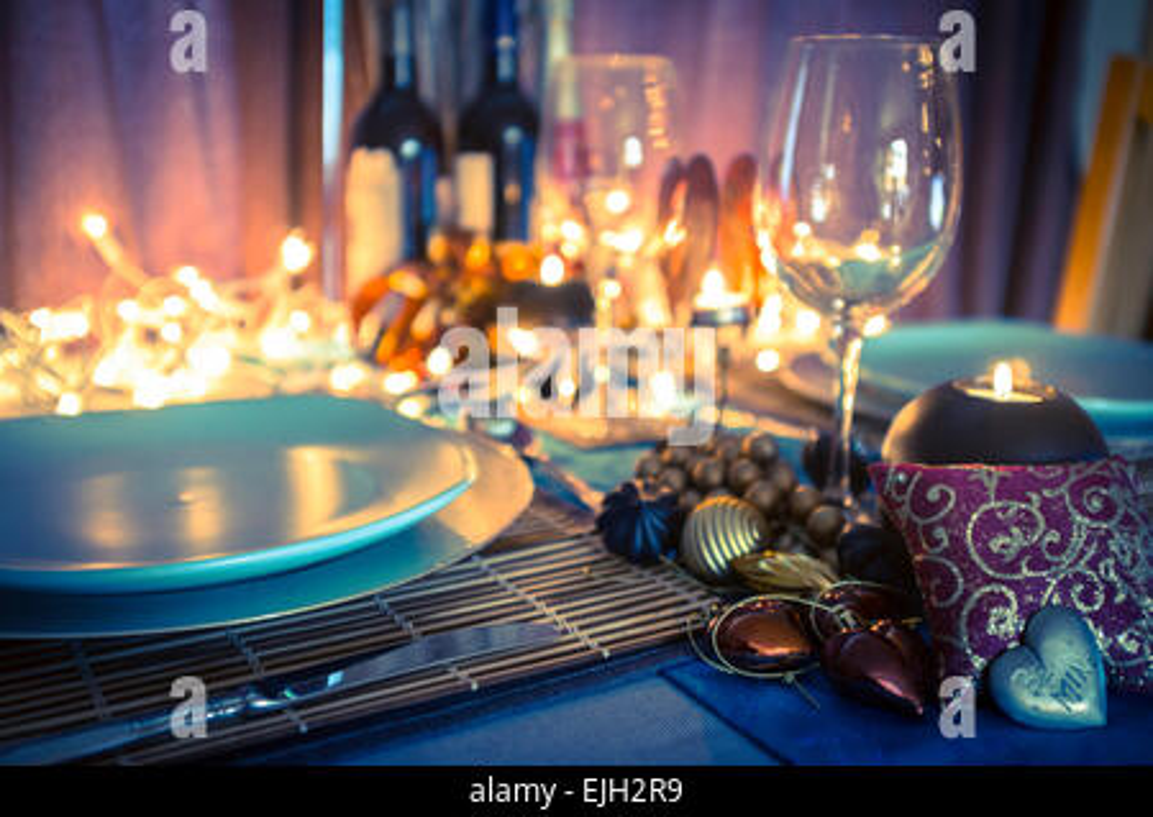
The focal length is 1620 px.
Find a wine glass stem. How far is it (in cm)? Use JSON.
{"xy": [844, 411], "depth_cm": 69.2}
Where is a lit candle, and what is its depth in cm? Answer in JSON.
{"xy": [992, 423], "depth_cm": 61.2}
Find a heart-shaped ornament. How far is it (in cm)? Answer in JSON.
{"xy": [1051, 674], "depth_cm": 52.7}
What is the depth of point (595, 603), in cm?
59.6
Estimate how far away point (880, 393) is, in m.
0.83
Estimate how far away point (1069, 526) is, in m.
0.55
